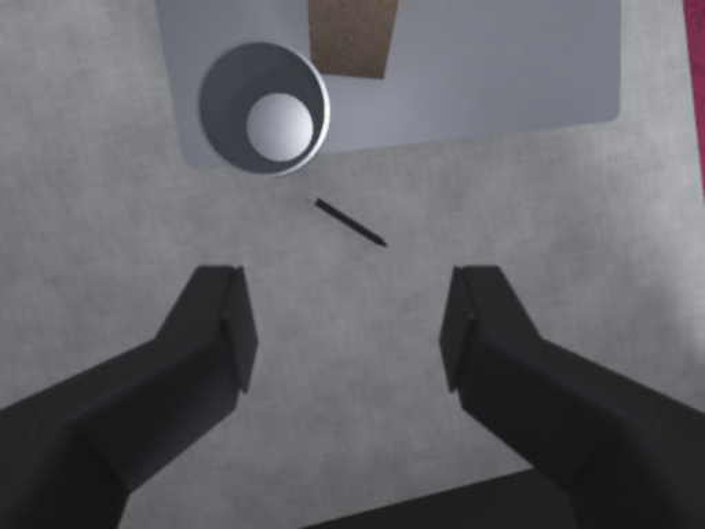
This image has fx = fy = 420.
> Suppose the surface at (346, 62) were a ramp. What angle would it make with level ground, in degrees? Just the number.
65
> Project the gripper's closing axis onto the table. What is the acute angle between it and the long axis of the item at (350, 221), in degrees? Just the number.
32
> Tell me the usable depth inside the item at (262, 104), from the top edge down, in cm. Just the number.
9.1
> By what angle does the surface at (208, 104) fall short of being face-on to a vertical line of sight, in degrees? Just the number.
88
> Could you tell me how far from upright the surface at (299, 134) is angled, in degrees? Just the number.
90
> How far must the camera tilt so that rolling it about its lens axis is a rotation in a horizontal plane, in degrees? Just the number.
10
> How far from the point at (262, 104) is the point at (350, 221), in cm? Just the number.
14.0
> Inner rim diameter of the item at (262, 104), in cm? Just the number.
9.5
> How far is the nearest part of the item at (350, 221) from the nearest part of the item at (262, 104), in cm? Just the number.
3.2
